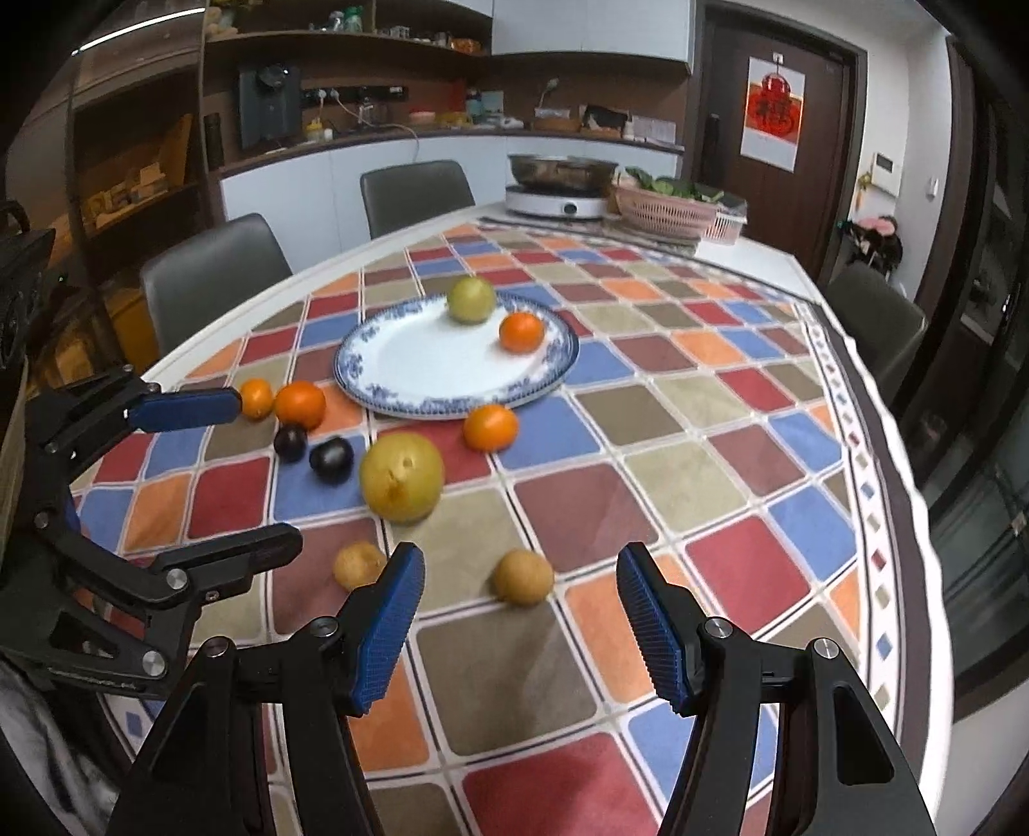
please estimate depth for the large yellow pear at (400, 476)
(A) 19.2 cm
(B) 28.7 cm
(A) 19.2 cm
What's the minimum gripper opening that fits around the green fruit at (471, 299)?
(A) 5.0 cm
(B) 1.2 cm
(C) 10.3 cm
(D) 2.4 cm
(A) 5.0 cm
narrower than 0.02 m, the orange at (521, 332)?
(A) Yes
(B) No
(B) No
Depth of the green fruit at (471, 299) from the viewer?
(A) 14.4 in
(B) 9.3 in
(A) 14.4 in
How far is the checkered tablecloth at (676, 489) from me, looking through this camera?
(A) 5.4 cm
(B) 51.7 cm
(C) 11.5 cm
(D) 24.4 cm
(D) 24.4 cm
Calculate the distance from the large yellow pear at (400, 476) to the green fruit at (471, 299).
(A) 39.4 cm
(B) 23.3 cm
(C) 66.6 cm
(B) 23.3 cm
